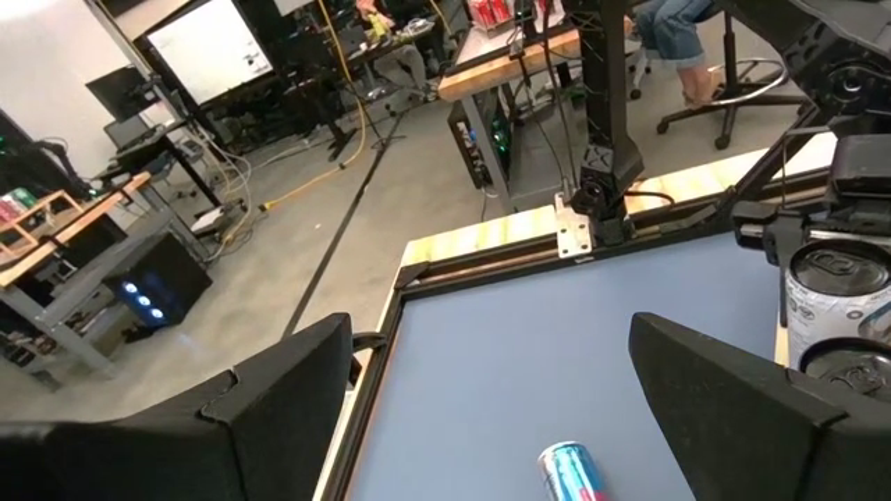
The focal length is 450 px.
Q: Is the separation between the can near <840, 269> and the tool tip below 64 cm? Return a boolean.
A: True
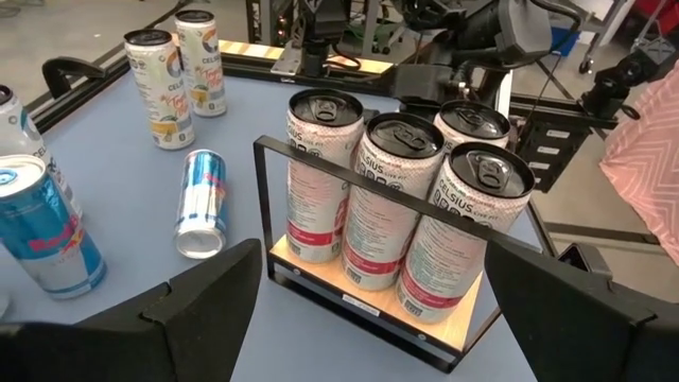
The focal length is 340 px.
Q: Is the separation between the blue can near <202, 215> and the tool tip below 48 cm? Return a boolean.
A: True
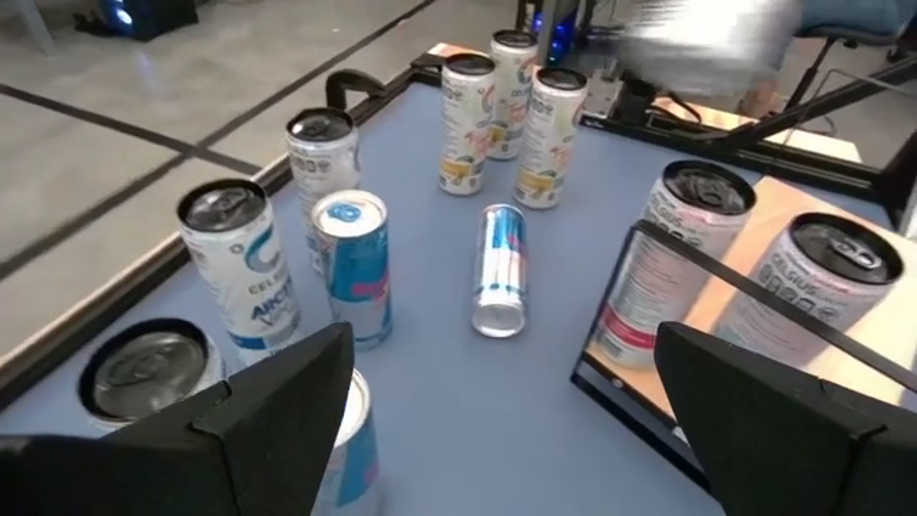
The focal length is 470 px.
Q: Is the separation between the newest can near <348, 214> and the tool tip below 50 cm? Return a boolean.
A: True
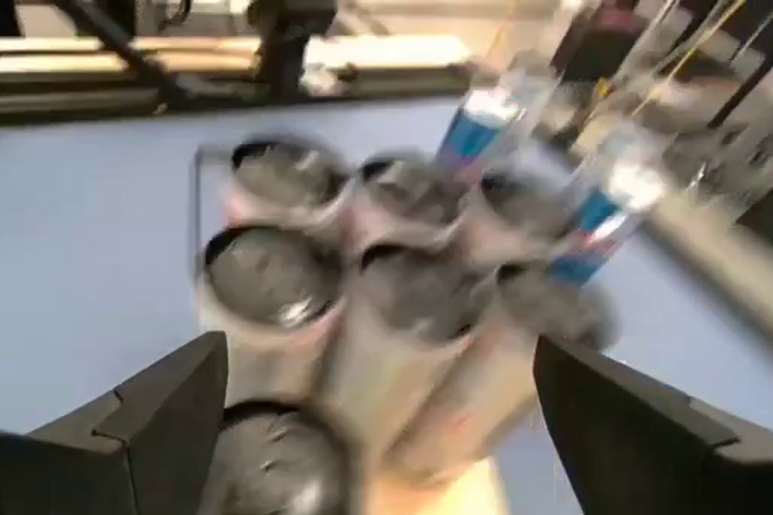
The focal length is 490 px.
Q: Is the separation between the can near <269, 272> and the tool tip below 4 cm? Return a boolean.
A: False
